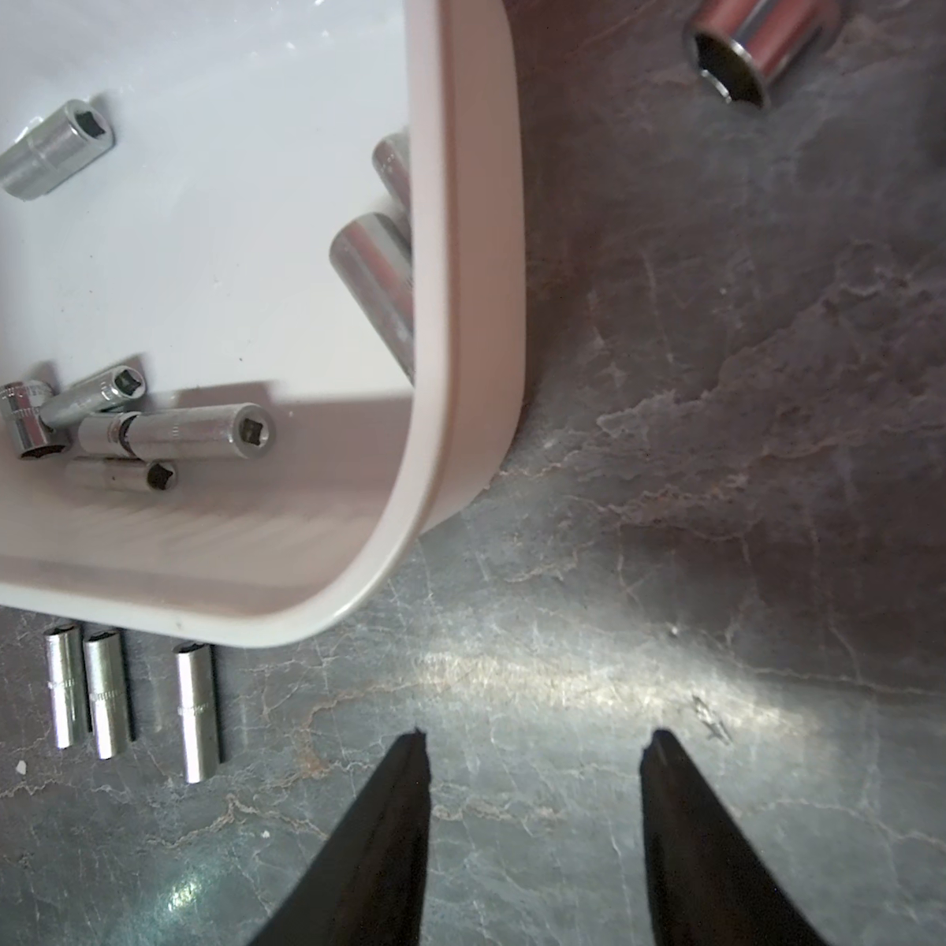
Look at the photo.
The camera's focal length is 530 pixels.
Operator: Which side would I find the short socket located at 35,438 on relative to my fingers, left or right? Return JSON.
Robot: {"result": "left"}
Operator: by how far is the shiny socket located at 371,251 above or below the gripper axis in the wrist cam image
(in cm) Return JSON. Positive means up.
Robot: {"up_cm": 7.2}
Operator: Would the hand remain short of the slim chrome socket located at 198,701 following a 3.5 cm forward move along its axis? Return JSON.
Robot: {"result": true}
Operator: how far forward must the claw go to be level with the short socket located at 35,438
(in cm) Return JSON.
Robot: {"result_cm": 12.2}
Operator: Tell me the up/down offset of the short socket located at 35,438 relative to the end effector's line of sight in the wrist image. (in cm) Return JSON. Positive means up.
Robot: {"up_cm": 0.6}
